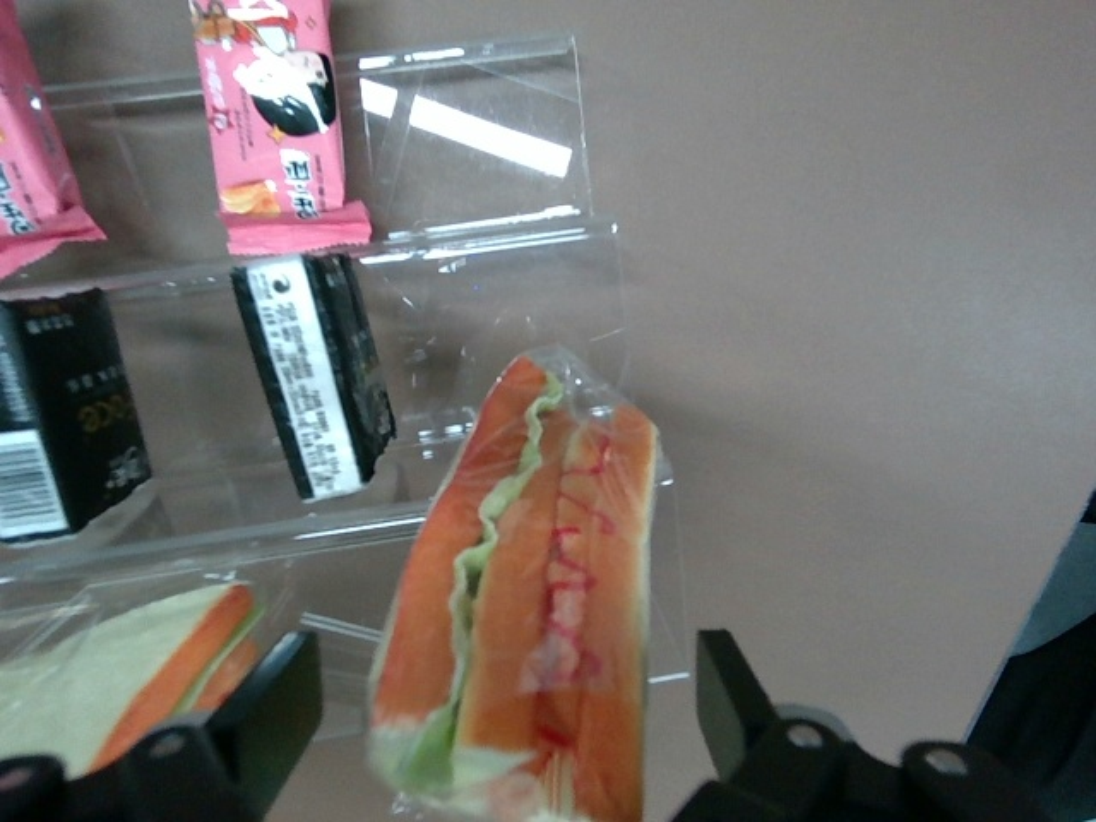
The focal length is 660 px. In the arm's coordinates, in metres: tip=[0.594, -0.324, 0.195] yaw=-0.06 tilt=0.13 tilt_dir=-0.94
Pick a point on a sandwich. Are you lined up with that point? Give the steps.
Sandwich: at (530, 600)
Where the gripper would land: (514, 638)
Gap right in the image ≈ 0.004 m
Gap up in the image ≈ 0.023 m
Image right, in the arm's axes = (cos(yaw), sin(yaw)) = (cos(-0.06), sin(-0.06)) = (0.998, -0.060)
Image up, in the arm's axes = (-sin(yaw), cos(yaw)) = (0.060, 0.998)
Move = gap right · image right + gap up · image up = 0.004 · (0.998, -0.060) + 0.023 · (0.060, 0.998) = (0.005, 0.023) m
New position = tip + move = (0.594, -0.324) + (0.005, 0.023) = (0.599, -0.301) m
Distance to move = √(0.005² + 0.023²) = 0.024 m
Lined up (within 0.02 m)? 0.024 ≥ 0.02, so no
